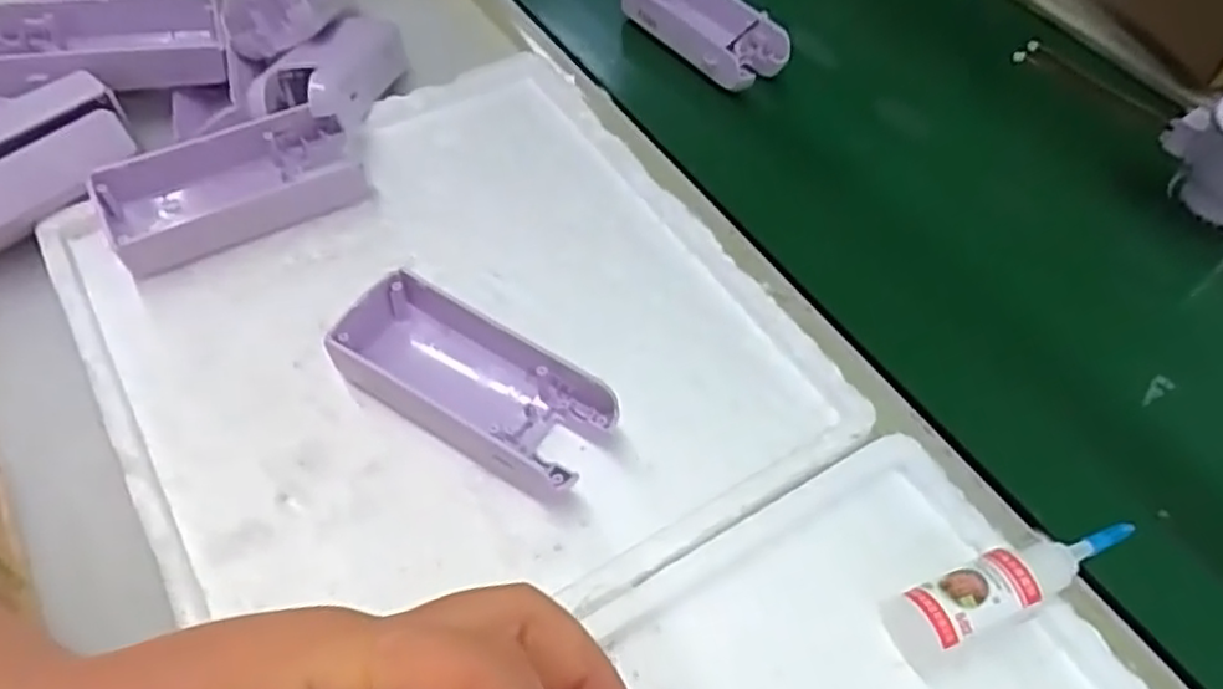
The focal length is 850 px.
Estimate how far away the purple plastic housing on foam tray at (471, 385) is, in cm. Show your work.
Edges: (333, 327), (577, 480)
Real span ≈ 11.0 cm
Apparent span = √((577 - 333)² + (480 - 327)²) = 288 px
Distance = focal length · real span / apparent span = 850 · 11.0 / 288 = 32.5 cm
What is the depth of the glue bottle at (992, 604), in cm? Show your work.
Edges: (893, 640), (1128, 523)
Real span ≈ 8.9 cm
Apparent span = √((1128 - 893)² + (640 - 523)²) = 263 px
Distance = focal length · real span / apparent span = 850 · 8.9 / 263 = 28.8 cm
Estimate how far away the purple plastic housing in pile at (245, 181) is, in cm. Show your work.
Edges: (105, 229), (360, 145)
Real span ≈ 12.1 cm
Apparent span = √((360 - 105)² + (229 - 145)²) = 268 px
Distance = focal length · real span / apparent span = 850 · 12.1 / 268 = 38.4 cm
